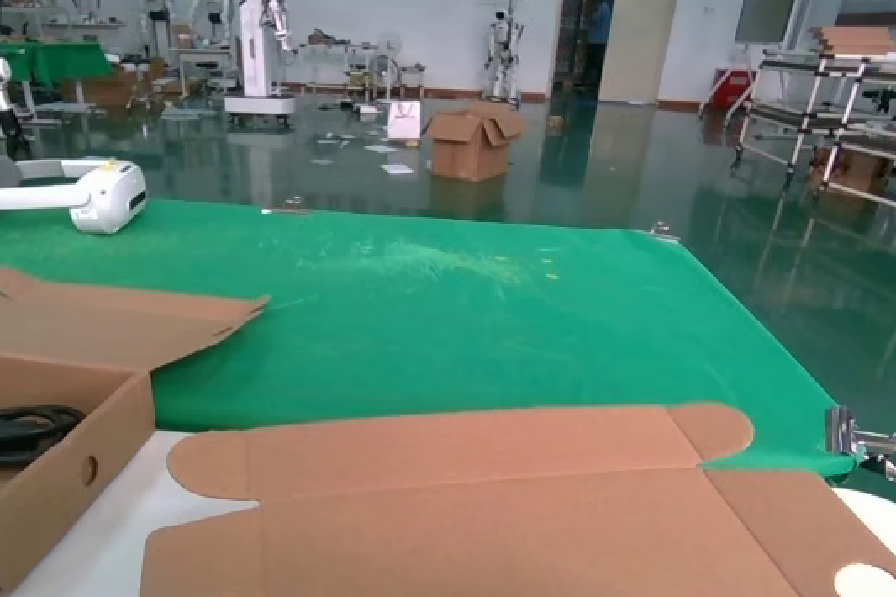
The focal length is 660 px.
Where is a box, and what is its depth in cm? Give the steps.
Position in the image: (473, 138)
Edges: (476, 103), (476, 180)
Apparent size = 180 - 103 = 77 px
Physical size ≈ 41.0 cm
Depth = focal length · physical size / apparent size = 660 · 41.0 / 77 = 351.4 cm
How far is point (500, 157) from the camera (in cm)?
389.0
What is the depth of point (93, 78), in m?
5.621
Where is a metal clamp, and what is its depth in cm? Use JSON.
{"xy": [873, 448], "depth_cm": 49.7}
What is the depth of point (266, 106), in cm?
513.1
